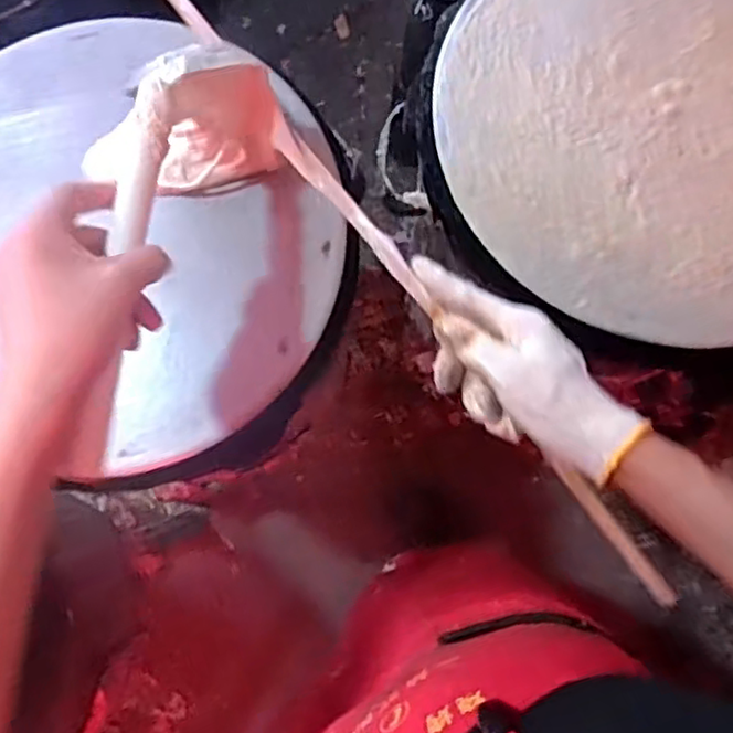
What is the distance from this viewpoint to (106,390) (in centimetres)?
36.6

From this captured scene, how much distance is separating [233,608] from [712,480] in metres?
1.078

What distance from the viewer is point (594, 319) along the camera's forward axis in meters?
0.563

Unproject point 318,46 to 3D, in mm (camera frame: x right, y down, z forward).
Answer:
(-101, -657, 1481)

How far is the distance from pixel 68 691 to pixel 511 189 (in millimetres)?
679

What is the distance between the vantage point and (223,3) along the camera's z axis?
1.457 meters

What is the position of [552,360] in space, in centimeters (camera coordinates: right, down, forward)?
(11.0, -0.5, 44.8)

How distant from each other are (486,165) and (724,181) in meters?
0.182

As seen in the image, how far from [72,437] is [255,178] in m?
0.294

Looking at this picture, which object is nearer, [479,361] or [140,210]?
[140,210]

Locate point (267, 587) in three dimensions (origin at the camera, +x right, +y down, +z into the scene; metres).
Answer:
(-0.179, 0.388, 1.341)

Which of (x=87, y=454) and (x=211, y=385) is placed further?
(x=211, y=385)

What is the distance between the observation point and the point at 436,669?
1.628 ft

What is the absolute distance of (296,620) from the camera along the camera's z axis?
4.364 feet

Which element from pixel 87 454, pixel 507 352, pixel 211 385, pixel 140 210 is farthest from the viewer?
pixel 211 385

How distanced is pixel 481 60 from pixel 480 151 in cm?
8.2

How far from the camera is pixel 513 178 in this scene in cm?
57.6

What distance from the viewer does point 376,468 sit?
1281 millimetres

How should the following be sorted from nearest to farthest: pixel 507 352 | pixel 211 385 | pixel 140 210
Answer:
pixel 140 210 → pixel 507 352 → pixel 211 385

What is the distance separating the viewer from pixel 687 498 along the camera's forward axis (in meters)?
0.429

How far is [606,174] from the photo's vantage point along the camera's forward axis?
57.6 cm

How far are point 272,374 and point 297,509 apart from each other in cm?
79.8
